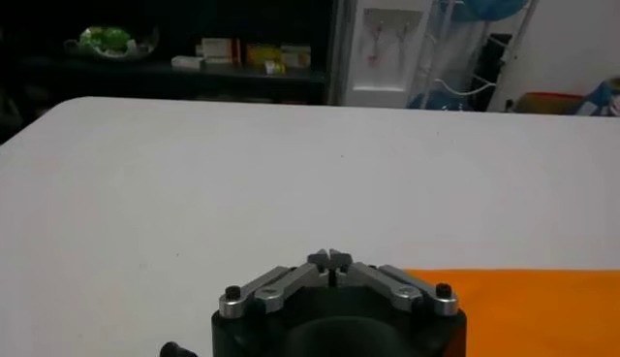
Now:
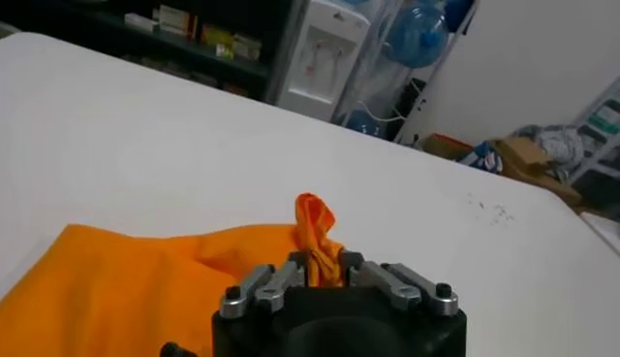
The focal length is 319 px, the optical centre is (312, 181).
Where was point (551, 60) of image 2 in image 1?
out of view
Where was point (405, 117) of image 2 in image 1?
[494, 83]
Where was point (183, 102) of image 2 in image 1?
[279, 136]
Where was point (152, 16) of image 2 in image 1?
[196, 53]
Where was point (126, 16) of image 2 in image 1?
[173, 60]
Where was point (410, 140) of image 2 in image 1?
[501, 107]
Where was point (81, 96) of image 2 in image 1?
[145, 166]
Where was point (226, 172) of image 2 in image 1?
[394, 240]
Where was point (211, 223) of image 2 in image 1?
out of view
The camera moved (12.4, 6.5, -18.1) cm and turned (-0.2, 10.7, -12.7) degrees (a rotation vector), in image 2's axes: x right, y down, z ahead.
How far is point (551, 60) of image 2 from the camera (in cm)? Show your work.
Same point in image 1: out of view, so can't triangulate
Depth ≈ 195.2 cm
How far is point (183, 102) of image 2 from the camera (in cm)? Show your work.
Same point in image 1: (279, 136)
Lens distortion: small
Corrected for the turn = (279, 136) rotated by (0.2, -10.7, 12.7) degrees = (229, 120)
Disparity in x = 229 − 183 = 46 px
Pixels from centre = 229 − 312 = -83 px
Depth = (focal length × move right − pixels from centre × move ahead) ÷ disparity = (319 × 12.4 − (-83) × (-18.1)) ÷ 46 = (3955.6 − 1502.3) ÷ 46 = 2453.3 ÷ 46 = 53.3 cm
